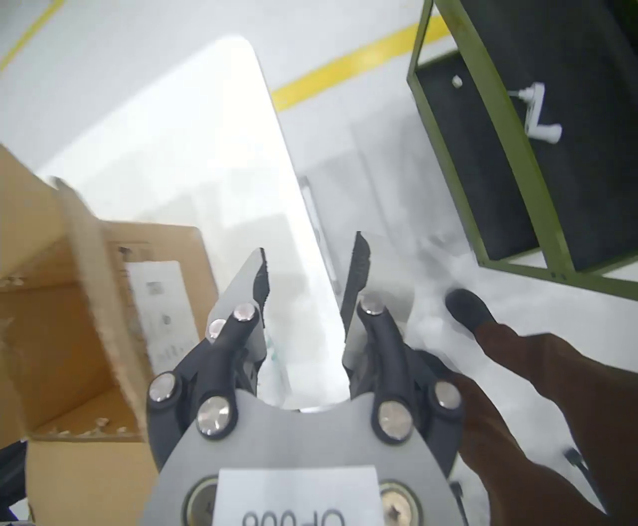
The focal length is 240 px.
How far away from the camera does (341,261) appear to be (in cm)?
94.2

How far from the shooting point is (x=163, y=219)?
397 mm

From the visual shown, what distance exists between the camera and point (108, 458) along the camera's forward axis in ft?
0.801

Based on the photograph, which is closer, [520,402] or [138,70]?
[520,402]

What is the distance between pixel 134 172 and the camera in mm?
404

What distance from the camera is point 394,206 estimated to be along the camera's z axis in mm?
885

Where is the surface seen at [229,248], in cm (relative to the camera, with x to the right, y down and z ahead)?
(-12.7, -0.7, 37.3)

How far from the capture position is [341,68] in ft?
2.911

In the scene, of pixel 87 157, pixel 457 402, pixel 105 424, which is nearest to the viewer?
pixel 457 402

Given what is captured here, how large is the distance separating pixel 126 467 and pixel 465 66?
115.5 centimetres

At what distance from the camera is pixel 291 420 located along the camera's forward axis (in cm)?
5.7

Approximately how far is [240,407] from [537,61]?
0.691 metres

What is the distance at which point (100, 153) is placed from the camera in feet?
1.378

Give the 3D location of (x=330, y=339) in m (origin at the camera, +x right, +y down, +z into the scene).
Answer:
(0.027, 0.126, 0.346)

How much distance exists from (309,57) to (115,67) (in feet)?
3.355

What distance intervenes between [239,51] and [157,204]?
274 millimetres

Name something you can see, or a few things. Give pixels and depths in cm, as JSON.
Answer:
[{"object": "green-framed rack", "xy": [498, 124], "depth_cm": 42.5}]

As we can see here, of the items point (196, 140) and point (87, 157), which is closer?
point (196, 140)
